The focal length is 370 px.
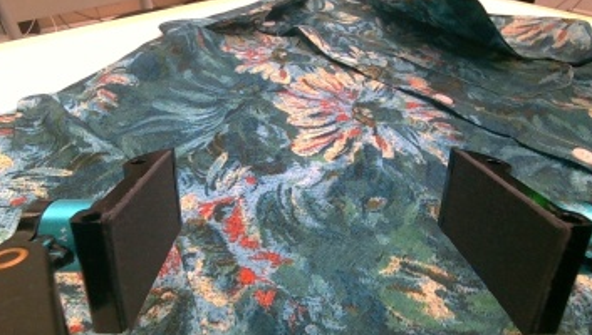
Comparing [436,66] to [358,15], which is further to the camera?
[358,15]

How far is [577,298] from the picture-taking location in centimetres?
13.5

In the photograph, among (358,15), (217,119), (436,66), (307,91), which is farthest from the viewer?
(358,15)

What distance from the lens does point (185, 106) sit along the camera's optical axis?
238mm

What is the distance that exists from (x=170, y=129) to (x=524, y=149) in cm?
21.0

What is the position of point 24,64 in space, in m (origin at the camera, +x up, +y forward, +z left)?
(0.080, 0.271, 0.212)

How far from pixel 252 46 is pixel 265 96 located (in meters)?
0.090

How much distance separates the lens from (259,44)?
1.033 feet

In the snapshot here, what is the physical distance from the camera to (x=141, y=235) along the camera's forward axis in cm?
8.1

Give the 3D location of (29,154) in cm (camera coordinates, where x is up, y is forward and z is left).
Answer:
(0.7, 18.4, 14.1)

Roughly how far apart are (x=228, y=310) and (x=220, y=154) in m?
0.090

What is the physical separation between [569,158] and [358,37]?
0.206m

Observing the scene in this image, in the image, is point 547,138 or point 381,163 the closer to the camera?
point 381,163

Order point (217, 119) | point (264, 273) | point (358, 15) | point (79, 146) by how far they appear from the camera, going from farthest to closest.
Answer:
point (358, 15) > point (217, 119) > point (79, 146) > point (264, 273)

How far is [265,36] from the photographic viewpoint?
33.7 cm

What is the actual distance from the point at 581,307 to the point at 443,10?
293 millimetres

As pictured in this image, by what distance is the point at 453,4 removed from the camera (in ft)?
1.101

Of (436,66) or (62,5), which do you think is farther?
(62,5)

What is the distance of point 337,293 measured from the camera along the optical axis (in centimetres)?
13.8

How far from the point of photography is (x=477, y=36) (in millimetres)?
345

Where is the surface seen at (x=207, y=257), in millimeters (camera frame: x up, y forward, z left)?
(-36, 145, 36)

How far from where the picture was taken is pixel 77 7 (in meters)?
1.429

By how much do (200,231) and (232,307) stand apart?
0.037 m
